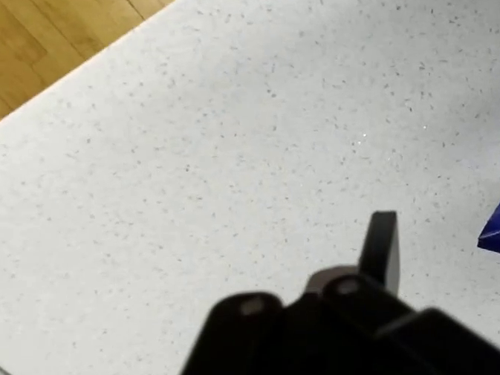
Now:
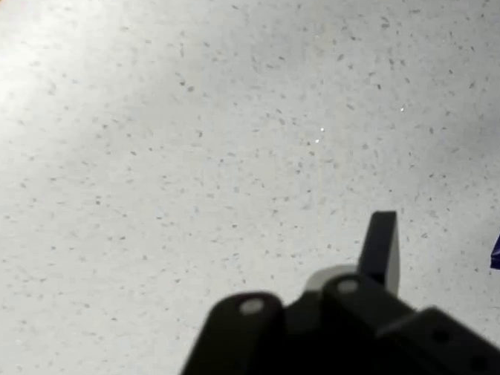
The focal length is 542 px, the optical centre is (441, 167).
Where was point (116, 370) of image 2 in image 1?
[171, 300]
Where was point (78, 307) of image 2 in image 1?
[152, 248]
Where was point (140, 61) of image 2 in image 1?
[241, 72]
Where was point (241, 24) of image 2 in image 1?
[319, 55]
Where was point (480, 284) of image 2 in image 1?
[463, 261]
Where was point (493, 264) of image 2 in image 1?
[479, 245]
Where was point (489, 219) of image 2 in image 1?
[476, 213]
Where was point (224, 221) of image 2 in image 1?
[279, 194]
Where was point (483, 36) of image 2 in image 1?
[489, 83]
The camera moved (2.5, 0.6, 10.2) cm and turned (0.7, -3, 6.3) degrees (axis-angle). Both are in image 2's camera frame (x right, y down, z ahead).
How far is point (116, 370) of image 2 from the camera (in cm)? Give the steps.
In image 1: (171, 300)
Lens distortion: small
Without the rotation = (171, 300) rotated by (-0.7, 3, -6.3) degrees = (221, 331)
Disparity in x = 221 - 116 = 105 px
Pixels from centre = 221 - 441 = -220 px
Depth = (focal length · move right - pixels from centre · move ahead) / disparity = (542 · 2.5 - (-220) · 10.2) / 105 = (1355 - (-2244)) / 105 = 3599 / 105 = 34.3 cm
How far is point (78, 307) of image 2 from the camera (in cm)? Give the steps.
In image 1: (152, 248)
Lens distortion: small
Without the rotation = (152, 248) rotated by (-0.7, 3, -6.3) degrees = (197, 282)
Disparity in x = 197 - 78 = 119 px
Pixels from centre = 197 - 441 = -244 px
Depth = (focal length · move right - pixels from centre · move ahead) / disparity = (542 · 2.5 - (-244) · 10.2) / 119 = (1355 - (-2488.8)) / 119 = 3843.8 / 119 = 32.3 cm
